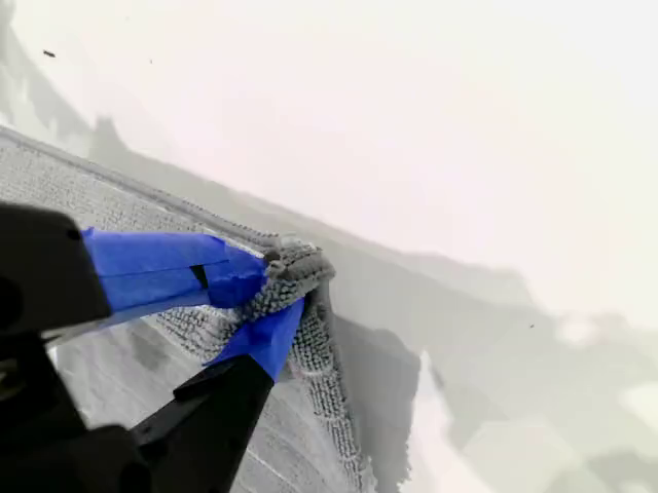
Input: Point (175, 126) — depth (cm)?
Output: 21.6
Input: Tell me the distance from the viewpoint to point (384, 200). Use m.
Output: 0.158
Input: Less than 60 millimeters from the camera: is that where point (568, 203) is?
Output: no
